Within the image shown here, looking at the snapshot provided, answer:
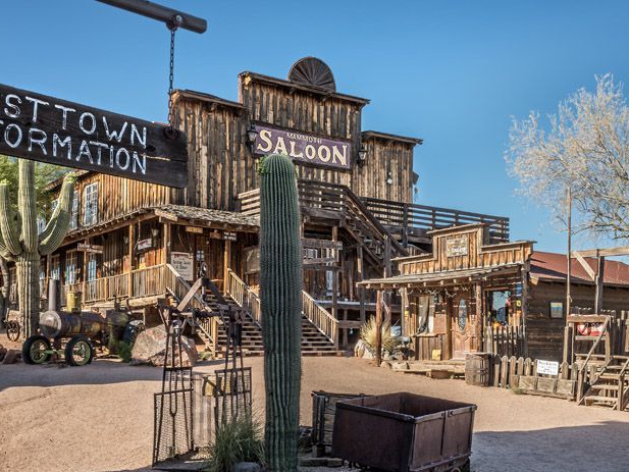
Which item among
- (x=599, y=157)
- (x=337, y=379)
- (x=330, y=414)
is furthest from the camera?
(x=599, y=157)

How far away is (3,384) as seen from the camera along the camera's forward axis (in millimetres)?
15930

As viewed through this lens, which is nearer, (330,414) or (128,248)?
(330,414)

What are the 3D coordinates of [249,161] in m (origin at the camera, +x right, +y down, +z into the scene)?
(-2.55, -2.91, 30.89)

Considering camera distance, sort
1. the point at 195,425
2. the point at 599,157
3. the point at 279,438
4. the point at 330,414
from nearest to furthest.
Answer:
the point at 279,438 → the point at 330,414 → the point at 195,425 → the point at 599,157

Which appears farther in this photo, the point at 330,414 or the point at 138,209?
the point at 138,209

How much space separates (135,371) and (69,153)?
12995 mm

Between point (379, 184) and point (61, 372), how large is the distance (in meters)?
19.7

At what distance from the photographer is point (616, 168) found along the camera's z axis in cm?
2363

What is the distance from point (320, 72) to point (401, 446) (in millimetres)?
26384

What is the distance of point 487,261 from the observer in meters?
21.7

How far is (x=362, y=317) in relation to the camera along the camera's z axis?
26972 millimetres

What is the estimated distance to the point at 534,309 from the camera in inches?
971

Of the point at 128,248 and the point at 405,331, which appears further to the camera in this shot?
the point at 128,248

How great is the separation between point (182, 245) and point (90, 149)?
21348 mm

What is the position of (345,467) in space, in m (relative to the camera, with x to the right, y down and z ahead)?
(0.39, 2.97, 10.10)

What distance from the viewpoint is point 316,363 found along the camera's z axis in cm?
2132

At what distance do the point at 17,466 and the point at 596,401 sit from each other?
1193 cm

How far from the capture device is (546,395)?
1775 cm

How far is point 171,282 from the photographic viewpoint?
79.5ft

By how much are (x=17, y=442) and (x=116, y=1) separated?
24.8 feet

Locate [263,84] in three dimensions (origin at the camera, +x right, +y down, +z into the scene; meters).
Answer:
(-2.02, -6.04, 31.33)

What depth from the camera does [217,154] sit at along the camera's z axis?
30083mm
